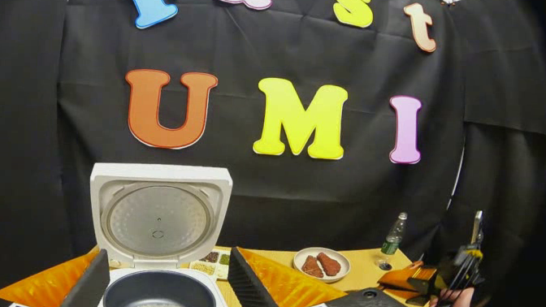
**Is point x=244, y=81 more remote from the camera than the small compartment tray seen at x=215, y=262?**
Yes.

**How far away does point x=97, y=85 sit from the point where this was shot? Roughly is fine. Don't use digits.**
Six hundred ninety-five millimetres.

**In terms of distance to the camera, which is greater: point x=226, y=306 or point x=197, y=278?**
Point x=197, y=278.

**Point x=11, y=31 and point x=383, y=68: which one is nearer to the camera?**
Point x=11, y=31.

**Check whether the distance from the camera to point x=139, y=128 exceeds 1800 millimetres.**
No.

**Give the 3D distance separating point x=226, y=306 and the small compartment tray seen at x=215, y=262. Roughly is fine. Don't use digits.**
Three hundred twenty-nine millimetres.

